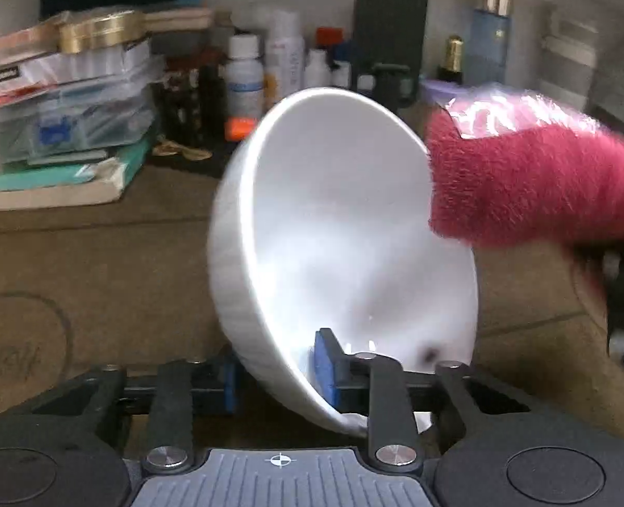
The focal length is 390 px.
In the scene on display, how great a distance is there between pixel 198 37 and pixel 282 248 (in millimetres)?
302

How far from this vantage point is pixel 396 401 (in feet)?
0.262

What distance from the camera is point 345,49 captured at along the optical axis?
0.369 metres

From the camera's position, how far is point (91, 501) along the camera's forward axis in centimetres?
4.4

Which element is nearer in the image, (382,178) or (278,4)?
(382,178)

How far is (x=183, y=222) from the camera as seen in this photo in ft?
0.832

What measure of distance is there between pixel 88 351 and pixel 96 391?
10.7 cm

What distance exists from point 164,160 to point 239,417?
240mm

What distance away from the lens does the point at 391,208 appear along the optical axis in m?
0.172

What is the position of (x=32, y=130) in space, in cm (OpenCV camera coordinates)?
(-23.5, -10.5, 25.4)

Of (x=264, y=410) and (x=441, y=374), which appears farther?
(x=264, y=410)

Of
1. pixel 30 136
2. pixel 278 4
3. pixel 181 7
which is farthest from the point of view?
pixel 278 4

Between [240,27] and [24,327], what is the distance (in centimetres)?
34.0

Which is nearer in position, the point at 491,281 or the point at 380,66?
the point at 491,281

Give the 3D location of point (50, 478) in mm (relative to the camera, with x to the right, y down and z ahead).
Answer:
(-42, 38, 46)

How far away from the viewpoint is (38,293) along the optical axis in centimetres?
18.8

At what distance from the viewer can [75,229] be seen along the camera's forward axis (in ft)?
0.785

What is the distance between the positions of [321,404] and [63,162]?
30.7cm

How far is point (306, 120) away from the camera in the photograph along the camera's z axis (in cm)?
13.3

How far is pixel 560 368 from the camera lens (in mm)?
174

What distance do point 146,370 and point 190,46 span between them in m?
0.318

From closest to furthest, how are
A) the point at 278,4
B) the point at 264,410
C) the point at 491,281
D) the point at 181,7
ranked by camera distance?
the point at 264,410 < the point at 491,281 < the point at 181,7 < the point at 278,4

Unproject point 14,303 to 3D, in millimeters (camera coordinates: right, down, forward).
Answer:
(-175, 30, 179)
